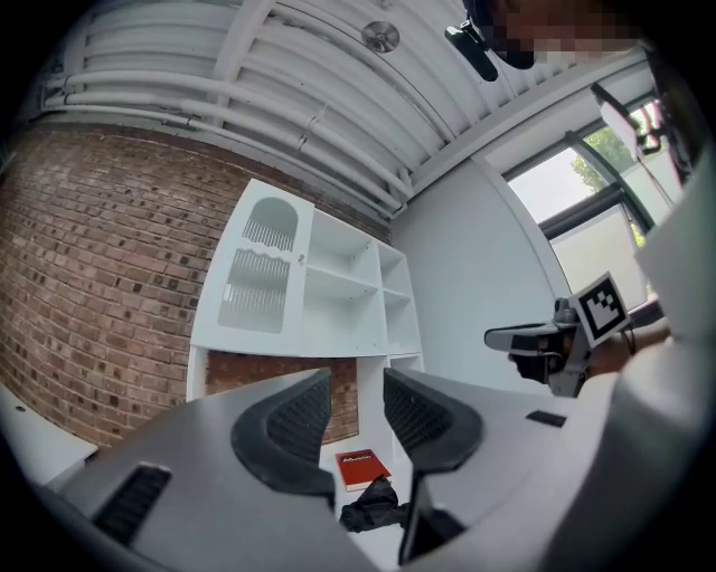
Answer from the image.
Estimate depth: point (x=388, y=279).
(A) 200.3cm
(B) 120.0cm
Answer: B
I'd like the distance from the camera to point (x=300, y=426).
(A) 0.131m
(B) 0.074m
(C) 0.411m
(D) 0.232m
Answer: B
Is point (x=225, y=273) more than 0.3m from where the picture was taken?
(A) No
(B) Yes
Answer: B
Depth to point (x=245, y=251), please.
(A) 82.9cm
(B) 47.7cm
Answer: B
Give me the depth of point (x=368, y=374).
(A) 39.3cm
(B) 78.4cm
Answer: B
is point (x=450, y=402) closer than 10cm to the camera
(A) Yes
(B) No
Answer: A
